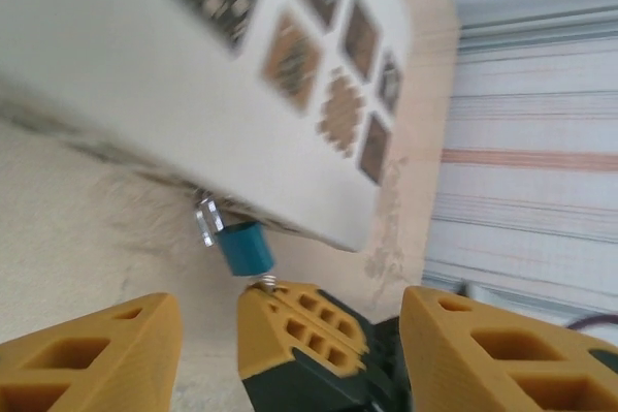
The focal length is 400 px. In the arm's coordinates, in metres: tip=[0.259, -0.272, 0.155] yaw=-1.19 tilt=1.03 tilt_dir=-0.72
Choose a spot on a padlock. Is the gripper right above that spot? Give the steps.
Padlock: at (244, 247)
Spot straight below the gripper: (18, 228)
Offset right in the image ≈ 0.072 m
Offset up in the image ≈ -0.013 m
Image right, in the arm's axes = (cos(yaw), sin(yaw)) = (cos(-1.19), sin(-1.19)) = (0.372, -0.928)
Image up, in the arm's axes = (-sin(yaw), cos(yaw)) = (0.928, 0.372)
Move = offset right · image right + offset up · image up = 0.072 · (0.372, -0.928) + (-0.013) · (0.928, 0.372) = (0.015, -0.072) m
Target = tip + move = (0.259, -0.272) + (0.015, -0.072) = (0.274, -0.344) m
Length of the move = √(0.015² + (-0.072)²) = 0.074 m
Lined up (within 0.02 m)? 0.074 ≥ 0.02, so no
